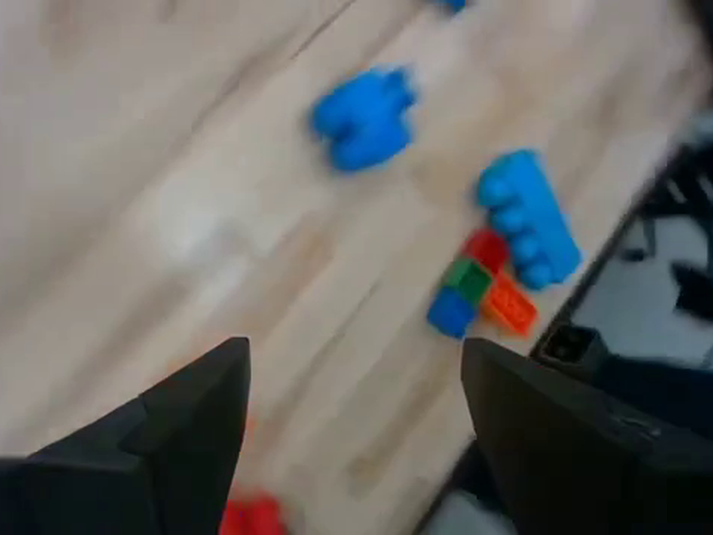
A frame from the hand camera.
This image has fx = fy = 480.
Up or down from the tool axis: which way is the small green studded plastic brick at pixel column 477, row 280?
down

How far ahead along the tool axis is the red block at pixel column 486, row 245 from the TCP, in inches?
12.5 inches

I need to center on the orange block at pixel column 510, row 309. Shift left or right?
right

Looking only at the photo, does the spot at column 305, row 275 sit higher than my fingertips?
yes

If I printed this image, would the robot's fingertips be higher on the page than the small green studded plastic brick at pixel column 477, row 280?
no

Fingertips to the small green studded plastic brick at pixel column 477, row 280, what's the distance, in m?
0.343 metres

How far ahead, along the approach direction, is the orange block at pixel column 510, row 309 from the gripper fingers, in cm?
31.0 centimetres

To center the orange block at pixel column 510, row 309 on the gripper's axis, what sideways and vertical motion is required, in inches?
right 6.7 inches / down 5.1 inches

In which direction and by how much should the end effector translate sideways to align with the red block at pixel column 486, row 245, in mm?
right 142 millimetres

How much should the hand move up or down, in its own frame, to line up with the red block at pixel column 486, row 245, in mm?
down 70 millimetres

